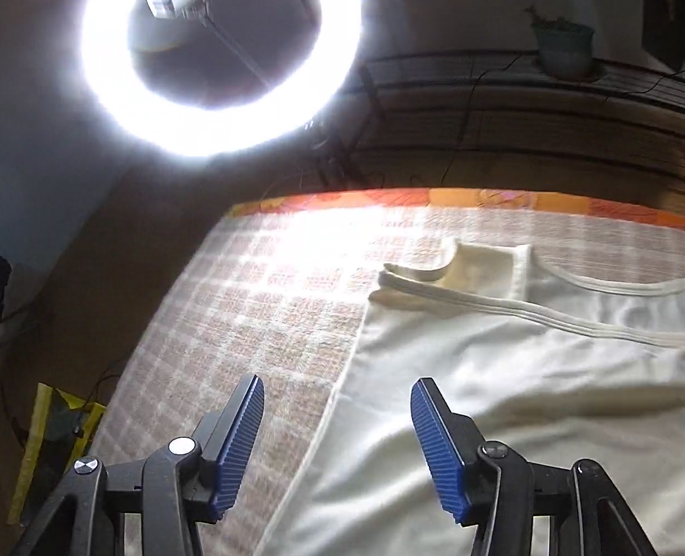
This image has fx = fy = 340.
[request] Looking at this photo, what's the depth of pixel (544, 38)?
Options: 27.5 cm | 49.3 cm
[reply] 49.3 cm
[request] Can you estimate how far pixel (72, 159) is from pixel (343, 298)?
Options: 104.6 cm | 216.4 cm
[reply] 216.4 cm
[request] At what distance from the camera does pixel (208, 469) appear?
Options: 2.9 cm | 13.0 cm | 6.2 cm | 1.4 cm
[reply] 6.2 cm
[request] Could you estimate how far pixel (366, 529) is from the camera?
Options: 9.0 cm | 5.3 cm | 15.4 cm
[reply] 15.4 cm
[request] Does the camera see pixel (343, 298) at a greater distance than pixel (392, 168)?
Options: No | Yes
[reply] No
